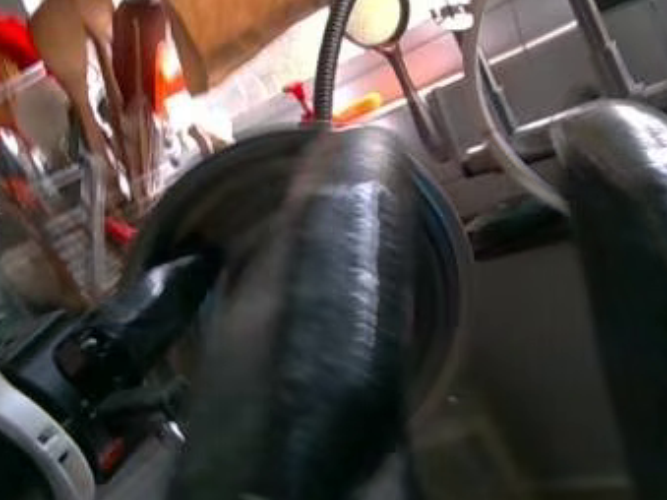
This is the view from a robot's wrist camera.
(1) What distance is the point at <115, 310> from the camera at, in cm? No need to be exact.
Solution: 32 centimetres
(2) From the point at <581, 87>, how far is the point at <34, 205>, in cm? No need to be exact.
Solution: 48 centimetres
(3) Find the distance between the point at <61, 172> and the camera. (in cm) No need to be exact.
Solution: 72 centimetres
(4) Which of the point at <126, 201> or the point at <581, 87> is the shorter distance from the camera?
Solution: the point at <581, 87>
